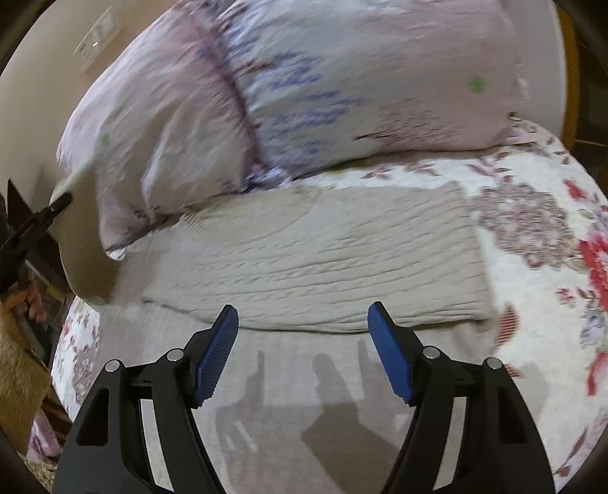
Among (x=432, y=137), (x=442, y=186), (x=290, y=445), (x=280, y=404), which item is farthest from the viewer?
(x=432, y=137)

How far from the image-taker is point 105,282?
1.050 ft

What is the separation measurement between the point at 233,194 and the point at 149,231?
0.664ft

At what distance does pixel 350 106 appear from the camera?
0.715 feet

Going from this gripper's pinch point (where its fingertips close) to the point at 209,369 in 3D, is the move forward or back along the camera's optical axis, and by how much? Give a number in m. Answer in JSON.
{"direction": "back", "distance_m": 0.054}

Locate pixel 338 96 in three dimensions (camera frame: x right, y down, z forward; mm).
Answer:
(39, -164, 210)

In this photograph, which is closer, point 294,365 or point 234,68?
point 294,365

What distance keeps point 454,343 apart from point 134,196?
452 millimetres

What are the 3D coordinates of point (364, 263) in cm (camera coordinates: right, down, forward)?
(5.0, 1.1, 17.9)

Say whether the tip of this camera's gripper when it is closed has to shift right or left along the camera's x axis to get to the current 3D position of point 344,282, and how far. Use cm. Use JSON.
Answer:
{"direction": "right", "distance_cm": 3.2}

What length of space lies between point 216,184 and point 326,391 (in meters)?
0.284

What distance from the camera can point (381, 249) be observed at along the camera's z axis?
181 millimetres

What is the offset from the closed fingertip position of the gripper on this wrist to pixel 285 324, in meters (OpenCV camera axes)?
(-0.013, 0.020, 0.041)

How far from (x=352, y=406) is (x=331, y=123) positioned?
0.273 metres

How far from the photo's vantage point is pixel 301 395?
0.140 metres

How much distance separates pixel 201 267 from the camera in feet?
0.836

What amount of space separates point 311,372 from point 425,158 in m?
0.262

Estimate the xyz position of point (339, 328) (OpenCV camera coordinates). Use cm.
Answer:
(2.7, 5.5, 15.5)

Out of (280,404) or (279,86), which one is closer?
(280,404)

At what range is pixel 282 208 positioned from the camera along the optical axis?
0.879 ft

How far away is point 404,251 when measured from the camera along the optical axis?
6.76 inches

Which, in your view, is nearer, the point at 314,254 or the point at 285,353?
the point at 285,353

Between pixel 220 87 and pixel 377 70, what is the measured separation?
188mm

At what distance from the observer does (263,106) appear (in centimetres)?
24.3

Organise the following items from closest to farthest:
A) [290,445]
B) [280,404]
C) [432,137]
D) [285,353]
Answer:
1. [290,445]
2. [280,404]
3. [285,353]
4. [432,137]

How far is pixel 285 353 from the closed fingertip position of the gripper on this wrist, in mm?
56

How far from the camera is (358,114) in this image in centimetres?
22.5
